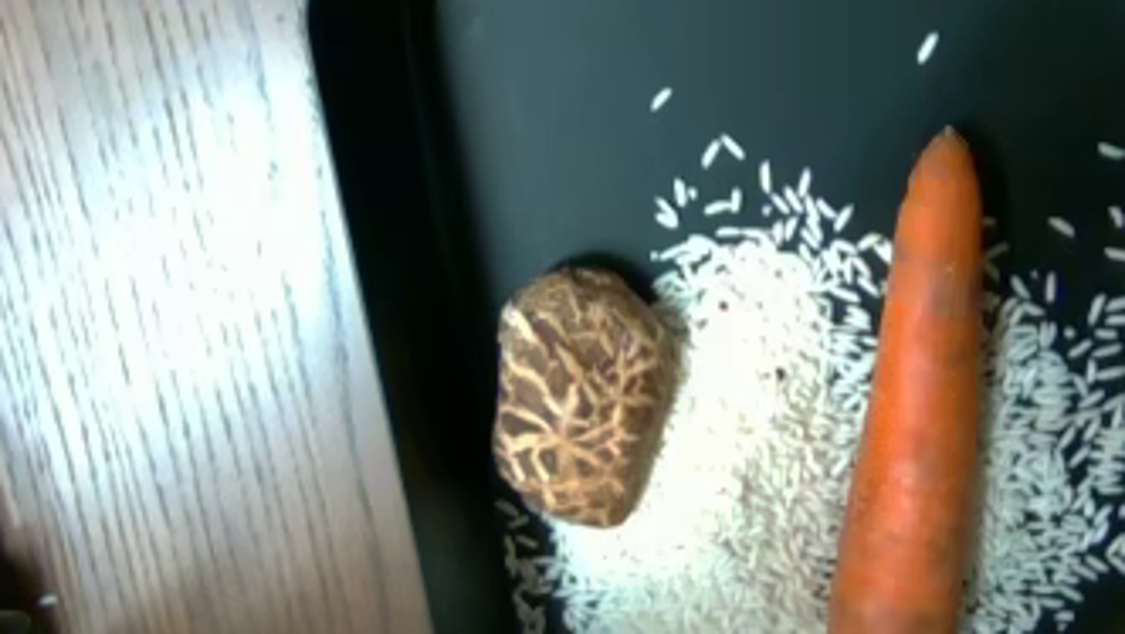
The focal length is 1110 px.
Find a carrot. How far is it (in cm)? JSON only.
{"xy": [913, 493], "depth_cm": 25.0}
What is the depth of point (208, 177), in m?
0.283
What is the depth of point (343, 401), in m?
0.293
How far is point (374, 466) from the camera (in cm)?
29.6
